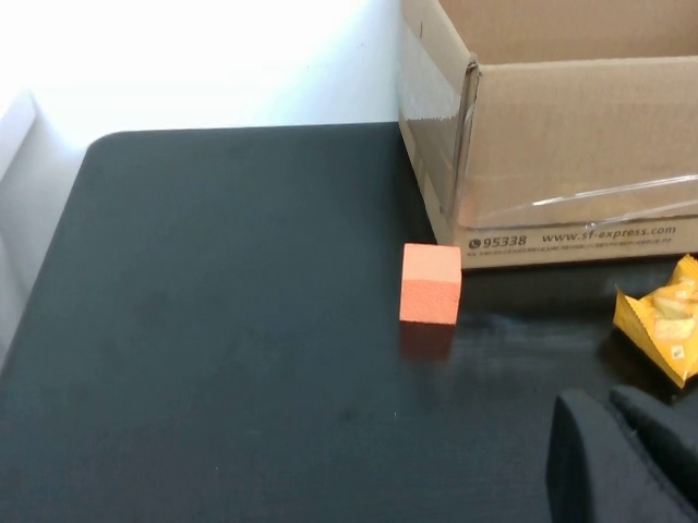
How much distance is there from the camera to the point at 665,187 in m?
0.428

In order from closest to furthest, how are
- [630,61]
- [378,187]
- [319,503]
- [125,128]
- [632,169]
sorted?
[319,503]
[630,61]
[632,169]
[378,187]
[125,128]

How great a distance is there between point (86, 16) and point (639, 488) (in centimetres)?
60.5

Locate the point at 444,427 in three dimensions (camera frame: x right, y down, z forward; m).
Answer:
(0.055, 0.087, 0.365)

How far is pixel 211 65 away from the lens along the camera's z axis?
60.6 cm

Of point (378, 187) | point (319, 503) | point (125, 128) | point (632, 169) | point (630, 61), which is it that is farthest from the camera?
point (125, 128)

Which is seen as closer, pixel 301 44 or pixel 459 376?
pixel 459 376

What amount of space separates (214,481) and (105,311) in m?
0.160

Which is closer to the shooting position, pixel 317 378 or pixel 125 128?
pixel 317 378

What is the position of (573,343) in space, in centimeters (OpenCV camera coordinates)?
(14.2, 4.6, 41.3)

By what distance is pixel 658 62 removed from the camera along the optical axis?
36.7 centimetres

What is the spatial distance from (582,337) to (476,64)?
18.2 cm

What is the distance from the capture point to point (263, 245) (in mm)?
495

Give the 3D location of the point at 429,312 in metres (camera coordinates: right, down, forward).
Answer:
(0.054, 0.027, 0.424)

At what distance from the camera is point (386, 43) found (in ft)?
1.992

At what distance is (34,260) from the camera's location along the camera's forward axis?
2.272 feet

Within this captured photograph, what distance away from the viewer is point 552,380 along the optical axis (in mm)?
390

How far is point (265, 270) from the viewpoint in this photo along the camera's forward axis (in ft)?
1.549

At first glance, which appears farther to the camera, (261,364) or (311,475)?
(261,364)

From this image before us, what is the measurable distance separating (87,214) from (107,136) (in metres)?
0.130

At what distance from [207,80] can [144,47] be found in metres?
0.060

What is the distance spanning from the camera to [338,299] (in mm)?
447

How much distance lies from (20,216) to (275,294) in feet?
1.159
